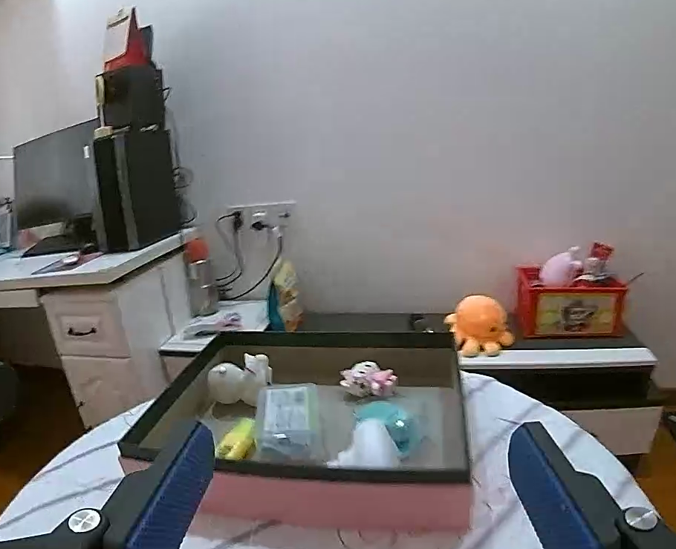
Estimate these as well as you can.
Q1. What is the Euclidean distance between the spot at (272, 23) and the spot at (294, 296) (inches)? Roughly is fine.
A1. 36 inches.

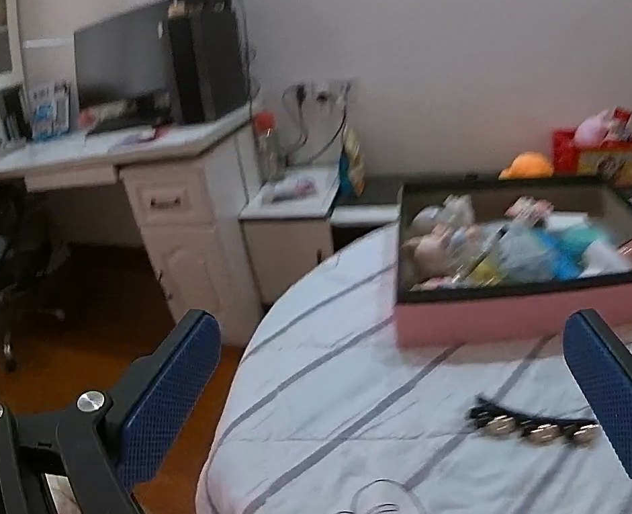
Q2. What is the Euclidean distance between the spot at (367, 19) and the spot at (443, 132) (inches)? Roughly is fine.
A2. 20 inches.

